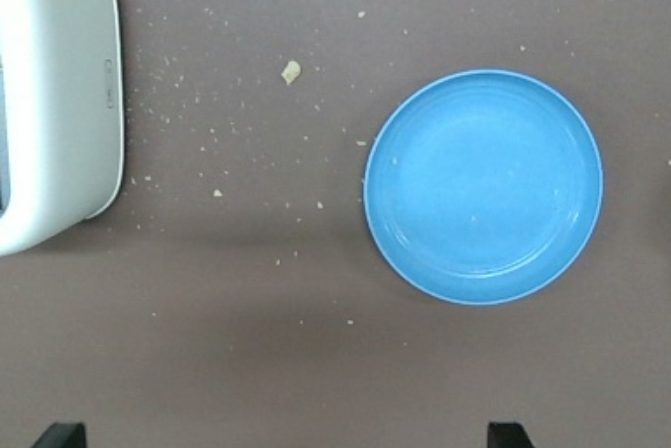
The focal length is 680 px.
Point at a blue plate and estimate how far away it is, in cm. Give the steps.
Pixel: (484, 172)
Endpoints: (364, 187), (601, 187)
Size in the image = 601 - 364 = 237 px
True size ≈ 19.8 cm
Depth = focal length * true size / size in the image = 680 * 19.8 / 237 = 56.8 cm
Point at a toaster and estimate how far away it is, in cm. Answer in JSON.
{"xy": [9, 2], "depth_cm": 40.6}
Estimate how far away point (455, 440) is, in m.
0.62
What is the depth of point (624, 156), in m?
0.58
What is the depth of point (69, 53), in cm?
45.0
